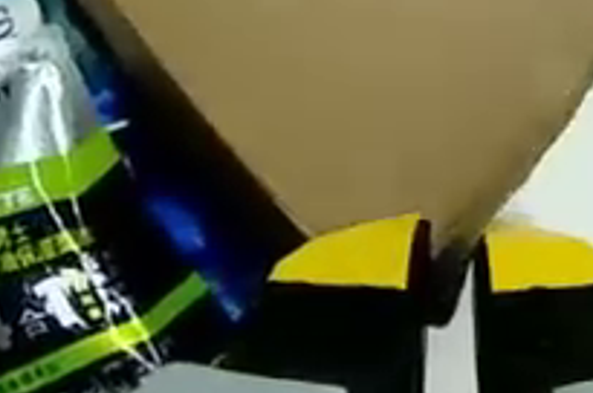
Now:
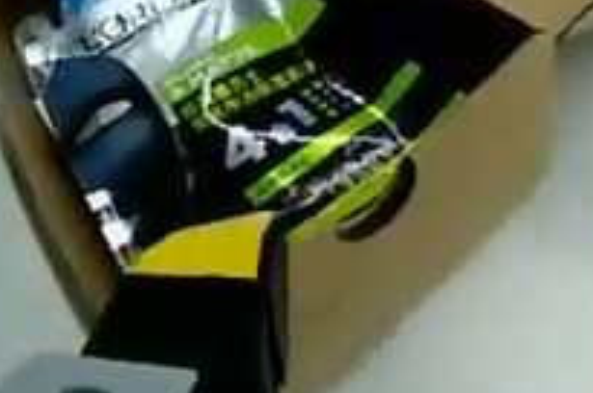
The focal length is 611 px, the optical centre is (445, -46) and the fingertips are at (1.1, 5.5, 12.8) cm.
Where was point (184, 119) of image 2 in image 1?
out of view
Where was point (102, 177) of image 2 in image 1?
out of view
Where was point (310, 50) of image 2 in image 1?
[88, 216]
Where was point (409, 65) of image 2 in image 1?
[194, 276]
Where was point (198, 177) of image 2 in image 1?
out of view
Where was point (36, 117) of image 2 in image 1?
out of view
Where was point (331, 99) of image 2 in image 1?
[96, 294]
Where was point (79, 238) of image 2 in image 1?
out of view
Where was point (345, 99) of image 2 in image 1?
[111, 299]
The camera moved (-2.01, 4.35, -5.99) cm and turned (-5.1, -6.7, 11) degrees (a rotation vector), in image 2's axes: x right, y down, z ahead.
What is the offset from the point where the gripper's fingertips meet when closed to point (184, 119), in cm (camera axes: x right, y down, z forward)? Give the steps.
Match in image 1: out of view, so can't triangulate
Estimated depth ≈ 18.8 cm
Right of the camera ≈ -8.9 cm
Down from the camera ≈ 5.6 cm
From the fingertips = (right, down, depth) − fingertips = (-8.9, 5.6, 18.8) − (1.1, 5.5, 12.8) = (-10.0, 0.1, 6.0) cm
Between the fingers? no
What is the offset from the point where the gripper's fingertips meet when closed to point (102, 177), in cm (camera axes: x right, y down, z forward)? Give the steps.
Match in image 1: out of view, so can't triangulate
Estimated depth ≈ 16.9 cm
Right of the camera ≈ -11.3 cm
Down from the camera ≈ 7.4 cm
From the fingertips = (right, down, depth) − fingertips = (-11.3, 7.4, 16.9) − (1.1, 5.5, 12.8) = (-12.4, 1.9, 4.1) cm
Between the fingers? no
